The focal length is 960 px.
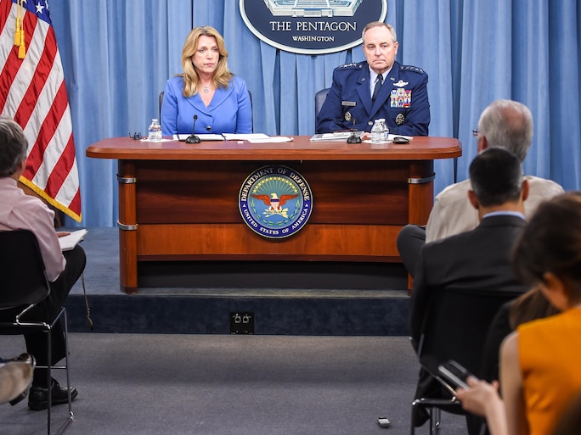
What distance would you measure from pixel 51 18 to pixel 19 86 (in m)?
0.70

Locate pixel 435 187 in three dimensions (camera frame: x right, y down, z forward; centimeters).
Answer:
(102, -21, 678)

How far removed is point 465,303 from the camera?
251cm

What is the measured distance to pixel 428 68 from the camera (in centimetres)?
655

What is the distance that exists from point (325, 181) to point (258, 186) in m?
0.32

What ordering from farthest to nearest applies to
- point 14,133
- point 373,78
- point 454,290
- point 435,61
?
point 435,61 > point 373,78 > point 14,133 > point 454,290

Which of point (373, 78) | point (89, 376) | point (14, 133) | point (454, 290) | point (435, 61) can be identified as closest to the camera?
point (454, 290)

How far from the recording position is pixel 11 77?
610 cm

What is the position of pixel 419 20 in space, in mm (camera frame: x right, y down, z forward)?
(881, -1350, 6555)

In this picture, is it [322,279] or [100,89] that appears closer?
[322,279]

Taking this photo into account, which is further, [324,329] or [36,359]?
[324,329]

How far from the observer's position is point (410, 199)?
4.52 meters

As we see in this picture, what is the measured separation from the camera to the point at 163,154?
4412 mm

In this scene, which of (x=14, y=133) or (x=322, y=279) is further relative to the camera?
(x=322, y=279)

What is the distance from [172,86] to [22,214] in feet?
7.68

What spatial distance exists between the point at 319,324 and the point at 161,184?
1.04m

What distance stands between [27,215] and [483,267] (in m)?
1.66

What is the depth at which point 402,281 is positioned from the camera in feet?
15.5

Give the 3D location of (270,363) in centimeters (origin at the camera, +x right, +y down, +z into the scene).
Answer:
(-9, 66, 435)

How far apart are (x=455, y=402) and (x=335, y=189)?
2.08 meters

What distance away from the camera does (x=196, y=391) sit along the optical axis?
4.00m

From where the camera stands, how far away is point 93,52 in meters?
6.63

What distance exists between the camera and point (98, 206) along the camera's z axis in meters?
6.75
